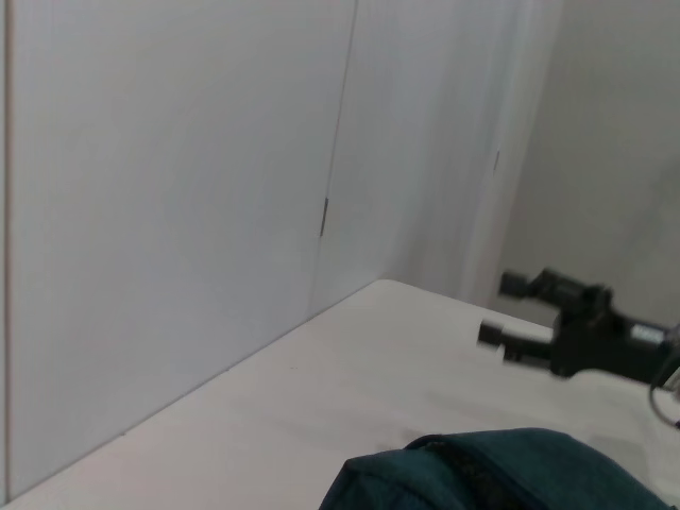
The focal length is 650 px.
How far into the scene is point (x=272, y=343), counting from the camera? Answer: 27.2in
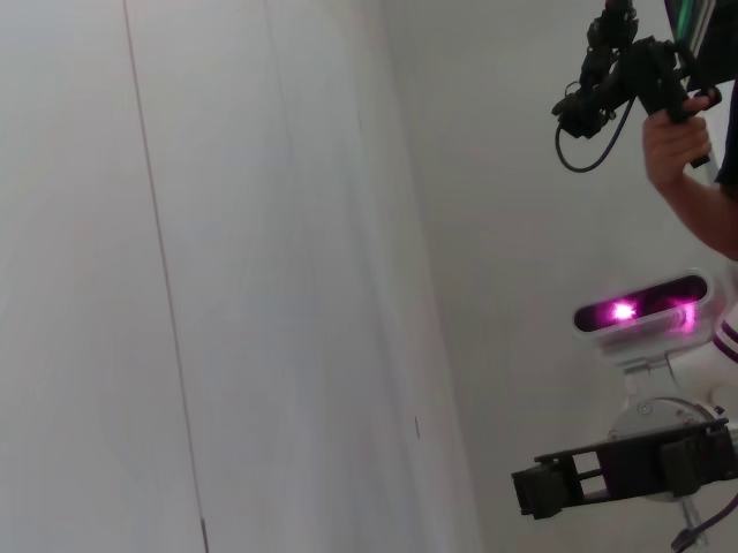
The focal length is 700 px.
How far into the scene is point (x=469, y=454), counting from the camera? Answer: 71.8in
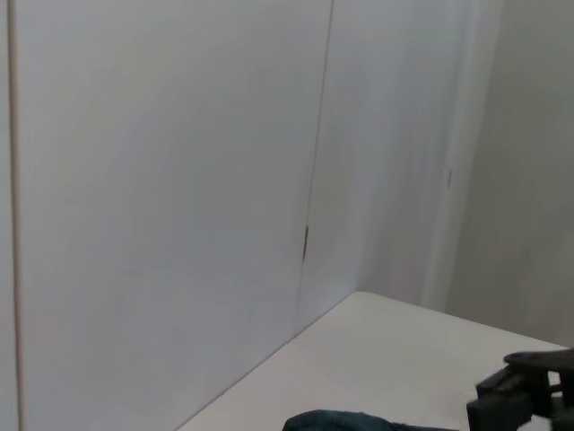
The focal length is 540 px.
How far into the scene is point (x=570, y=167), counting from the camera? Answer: 62.0in
